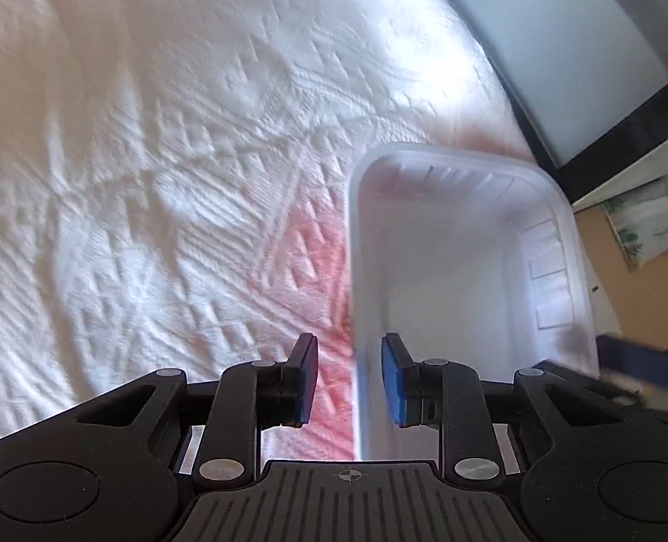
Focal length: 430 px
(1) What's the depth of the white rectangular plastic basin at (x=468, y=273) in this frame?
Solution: 7.4 inches.
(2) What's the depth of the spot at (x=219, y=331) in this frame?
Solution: 6.7 inches.
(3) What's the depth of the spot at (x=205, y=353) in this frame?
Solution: 6.5 inches.
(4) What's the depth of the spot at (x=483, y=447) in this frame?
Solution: 2.6 inches.
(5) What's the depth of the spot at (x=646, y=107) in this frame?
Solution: 5.6 inches.
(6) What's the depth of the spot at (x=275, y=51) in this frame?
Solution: 8.6 inches.
